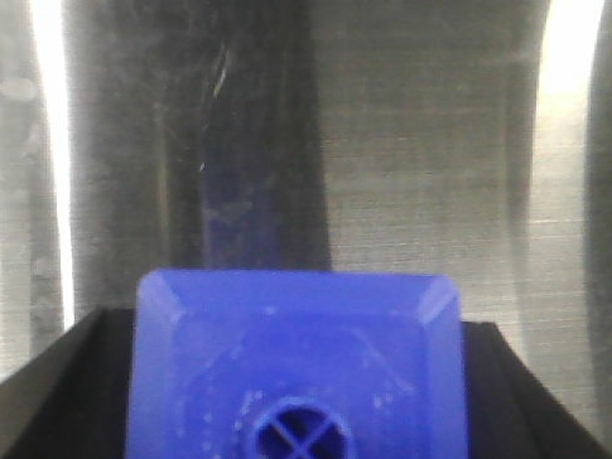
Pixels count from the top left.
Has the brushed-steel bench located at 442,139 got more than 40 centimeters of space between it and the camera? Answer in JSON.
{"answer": false}
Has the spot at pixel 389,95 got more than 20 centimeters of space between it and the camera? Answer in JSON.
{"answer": true}
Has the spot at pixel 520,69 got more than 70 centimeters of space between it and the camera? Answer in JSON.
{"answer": false}
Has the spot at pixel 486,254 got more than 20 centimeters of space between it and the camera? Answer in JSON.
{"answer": true}
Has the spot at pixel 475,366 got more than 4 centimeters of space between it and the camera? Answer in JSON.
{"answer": true}
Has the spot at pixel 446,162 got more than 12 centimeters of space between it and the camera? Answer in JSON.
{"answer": true}
